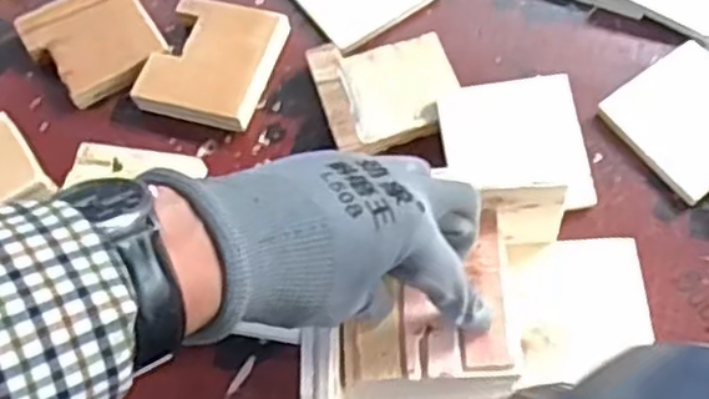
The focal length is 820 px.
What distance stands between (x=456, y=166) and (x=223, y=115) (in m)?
0.162

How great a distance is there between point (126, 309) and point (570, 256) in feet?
0.989

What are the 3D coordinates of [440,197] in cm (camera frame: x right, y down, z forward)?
(4.2, -0.1, 39.2)

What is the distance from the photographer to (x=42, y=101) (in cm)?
59.9

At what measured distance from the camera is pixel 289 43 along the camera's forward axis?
1.977 feet

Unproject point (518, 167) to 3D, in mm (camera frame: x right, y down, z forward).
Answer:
(106, -21, 517)

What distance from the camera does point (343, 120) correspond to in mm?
551

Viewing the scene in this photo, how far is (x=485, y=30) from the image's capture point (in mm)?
590

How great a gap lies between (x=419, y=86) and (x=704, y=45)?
8.22 inches

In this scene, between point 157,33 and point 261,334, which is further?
point 157,33

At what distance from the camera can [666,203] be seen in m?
0.515

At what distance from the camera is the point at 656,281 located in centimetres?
49.8

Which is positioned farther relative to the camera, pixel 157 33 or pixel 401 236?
pixel 157 33

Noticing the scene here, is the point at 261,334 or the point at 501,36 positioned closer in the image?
the point at 261,334

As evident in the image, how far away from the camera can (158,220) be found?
299mm

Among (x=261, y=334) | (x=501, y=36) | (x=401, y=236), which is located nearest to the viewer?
(x=401, y=236)

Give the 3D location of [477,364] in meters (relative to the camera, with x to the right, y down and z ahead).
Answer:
(0.064, 0.083, 0.421)

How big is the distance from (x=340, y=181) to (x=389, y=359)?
112 mm

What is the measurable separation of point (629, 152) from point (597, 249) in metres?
0.080

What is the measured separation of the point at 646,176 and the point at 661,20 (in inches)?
4.97

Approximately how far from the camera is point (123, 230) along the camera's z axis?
28.9 centimetres

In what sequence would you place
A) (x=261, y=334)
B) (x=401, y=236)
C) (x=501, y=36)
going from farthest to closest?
(x=501, y=36) → (x=261, y=334) → (x=401, y=236)

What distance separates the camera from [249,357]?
0.506m
